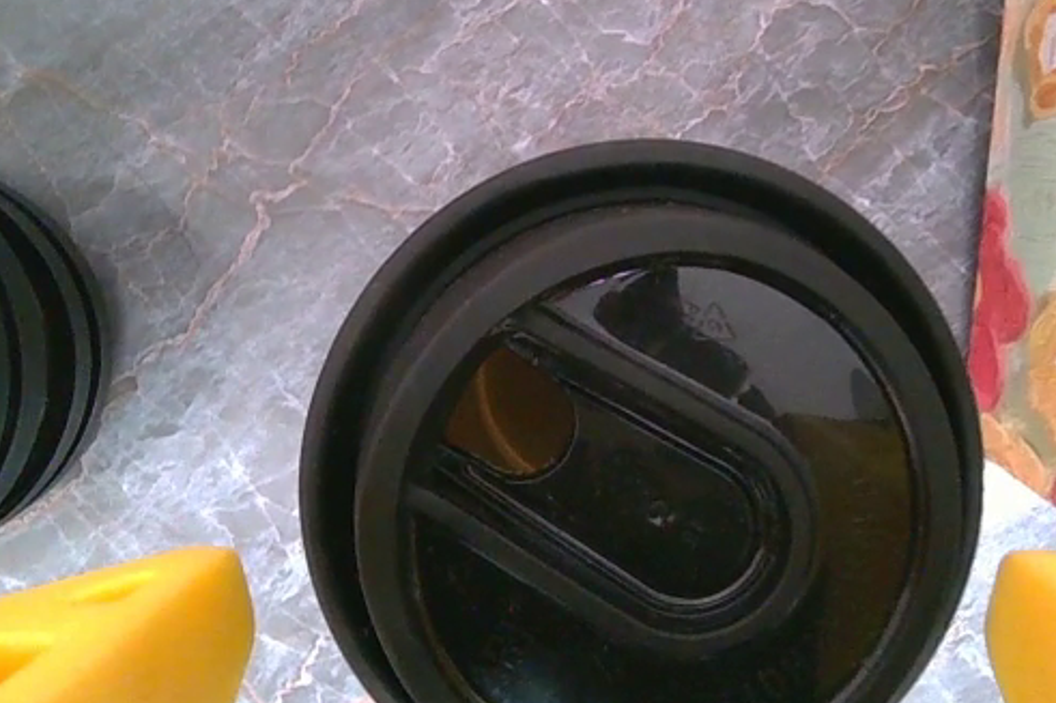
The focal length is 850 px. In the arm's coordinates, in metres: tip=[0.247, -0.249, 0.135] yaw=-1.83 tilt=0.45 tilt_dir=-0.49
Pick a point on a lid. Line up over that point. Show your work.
Lid: pixel (657, 446)
Spot straight below the gripper: (612, 571)
Offset right in the picture ≈ 0.006 m
Offset up in the picture ≈ 0.014 m
Picture right, in the arm's axes = (cos(yaw), sin(yaw)) = (cos(-1.83), sin(-1.83)) = (-0.256, -0.967)
Picture up, in the arm's axes = (-sin(yaw), cos(yaw)) = (0.967, -0.256)
Move = offset right × picture right + offset up × picture up = 0.006 × (-0.256, -0.967) + 0.014 × (0.967, -0.256) = (0.012, -0.009) m
New position = tip + move = (0.247, -0.249) + (0.012, -0.009) = (0.259, -0.258) m
Distance to move = √(0.012² + (-0.009)²) = 0.015 m
Lined up before the move (within 0.02 m)? 0.015 < 0.02, so yes
